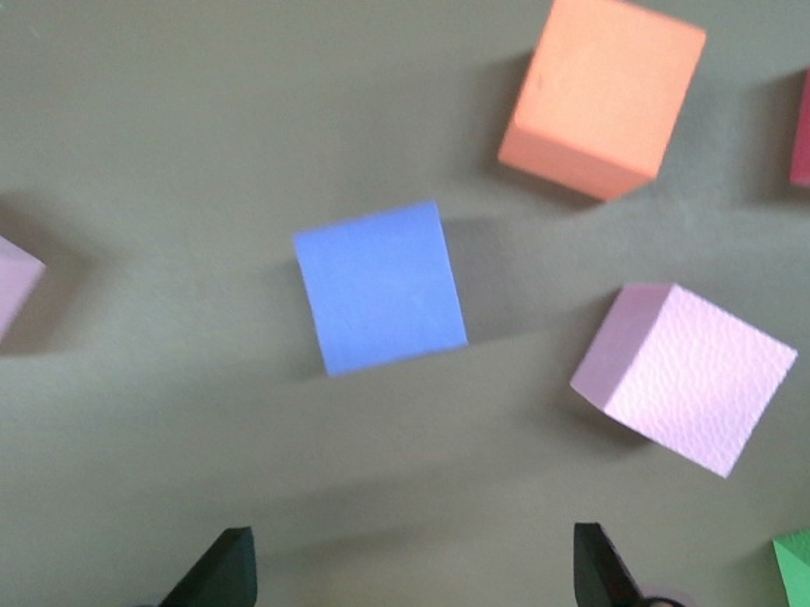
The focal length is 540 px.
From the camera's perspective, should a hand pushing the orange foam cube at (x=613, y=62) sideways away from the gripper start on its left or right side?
Left
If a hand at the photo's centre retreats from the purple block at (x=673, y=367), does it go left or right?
Left
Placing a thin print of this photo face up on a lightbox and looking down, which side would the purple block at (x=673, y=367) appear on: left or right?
Right
